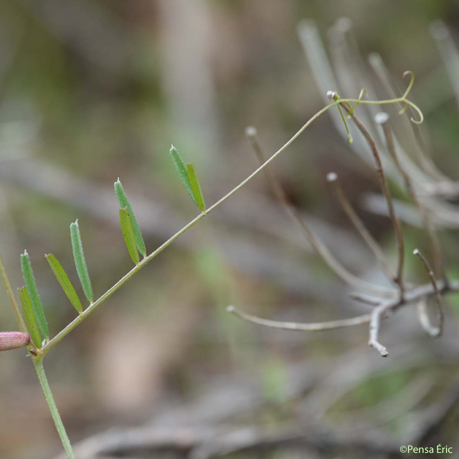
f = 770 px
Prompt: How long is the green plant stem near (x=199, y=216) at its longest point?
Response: 0.067m

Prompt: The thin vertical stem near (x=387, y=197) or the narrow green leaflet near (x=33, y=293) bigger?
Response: the thin vertical stem

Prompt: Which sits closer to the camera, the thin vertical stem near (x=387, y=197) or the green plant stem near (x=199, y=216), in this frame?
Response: the green plant stem

